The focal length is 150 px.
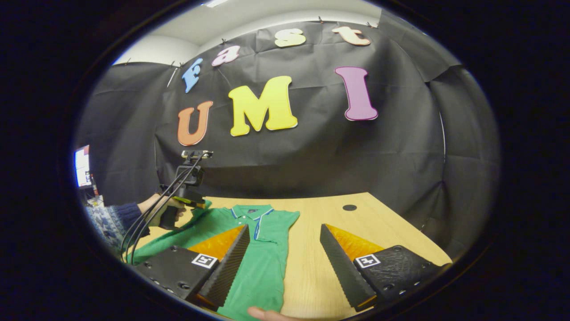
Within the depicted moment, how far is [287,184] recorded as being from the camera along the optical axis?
66.7cm

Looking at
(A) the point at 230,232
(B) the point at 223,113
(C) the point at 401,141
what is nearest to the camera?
(A) the point at 230,232

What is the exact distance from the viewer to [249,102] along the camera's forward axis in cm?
65.2

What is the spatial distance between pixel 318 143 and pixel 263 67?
58.4 cm

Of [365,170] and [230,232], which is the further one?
[365,170]

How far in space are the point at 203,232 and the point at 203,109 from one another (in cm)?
76.4

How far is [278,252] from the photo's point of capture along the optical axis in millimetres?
283

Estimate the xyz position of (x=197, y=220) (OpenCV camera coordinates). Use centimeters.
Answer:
(-33.1, 23.7, 41.8)

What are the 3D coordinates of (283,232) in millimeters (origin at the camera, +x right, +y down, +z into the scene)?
(-9, 221, 364)

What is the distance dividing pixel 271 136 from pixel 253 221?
0.421 metres

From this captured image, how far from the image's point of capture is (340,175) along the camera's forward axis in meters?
0.611

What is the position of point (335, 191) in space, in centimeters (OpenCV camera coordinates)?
(22.8, 14.7, 63.3)

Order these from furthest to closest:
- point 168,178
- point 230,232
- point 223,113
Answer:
1. point 168,178
2. point 223,113
3. point 230,232

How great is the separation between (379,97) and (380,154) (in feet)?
0.978

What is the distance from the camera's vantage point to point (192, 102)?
72.2 cm

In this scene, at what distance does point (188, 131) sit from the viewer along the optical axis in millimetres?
723

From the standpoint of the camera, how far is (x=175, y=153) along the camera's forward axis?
741 millimetres

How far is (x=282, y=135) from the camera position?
2.070 ft

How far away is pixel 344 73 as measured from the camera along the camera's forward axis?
496 millimetres

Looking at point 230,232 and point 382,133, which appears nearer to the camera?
point 230,232

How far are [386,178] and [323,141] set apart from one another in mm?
360

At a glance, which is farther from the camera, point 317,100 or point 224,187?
point 224,187

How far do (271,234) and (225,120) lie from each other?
655 mm
